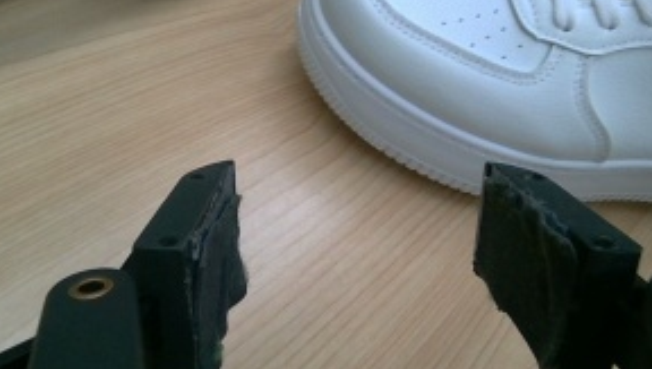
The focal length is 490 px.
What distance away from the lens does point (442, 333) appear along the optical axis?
0.628 feet

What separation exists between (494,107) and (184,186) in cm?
14.4

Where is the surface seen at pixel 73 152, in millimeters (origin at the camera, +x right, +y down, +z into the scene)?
(-95, -12, 182)

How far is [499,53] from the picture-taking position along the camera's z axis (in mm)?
195

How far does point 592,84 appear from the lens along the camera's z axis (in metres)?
0.198

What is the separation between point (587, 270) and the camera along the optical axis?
0.236 ft

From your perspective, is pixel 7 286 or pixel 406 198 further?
pixel 406 198

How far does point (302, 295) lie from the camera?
0.182m

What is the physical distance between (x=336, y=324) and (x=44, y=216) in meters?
0.110

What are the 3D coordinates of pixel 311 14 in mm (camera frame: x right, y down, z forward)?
(-7, -75, 217)

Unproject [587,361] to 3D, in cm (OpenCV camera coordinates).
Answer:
(4.1, 2.8, 7.7)

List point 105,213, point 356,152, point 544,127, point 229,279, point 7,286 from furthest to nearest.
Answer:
point 356,152, point 544,127, point 105,213, point 7,286, point 229,279

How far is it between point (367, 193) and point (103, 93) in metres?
0.118

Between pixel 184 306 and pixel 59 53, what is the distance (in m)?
0.173

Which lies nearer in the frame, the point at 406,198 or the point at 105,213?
the point at 105,213

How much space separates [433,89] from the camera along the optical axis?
0.196 meters

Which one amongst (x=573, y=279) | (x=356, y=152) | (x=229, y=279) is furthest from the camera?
(x=356, y=152)

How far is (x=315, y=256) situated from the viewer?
19.1 centimetres

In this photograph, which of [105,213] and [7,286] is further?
[105,213]

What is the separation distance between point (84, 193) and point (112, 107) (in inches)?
1.59

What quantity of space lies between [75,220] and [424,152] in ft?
0.455

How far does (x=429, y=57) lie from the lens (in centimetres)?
19.3

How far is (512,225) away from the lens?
0.091 metres
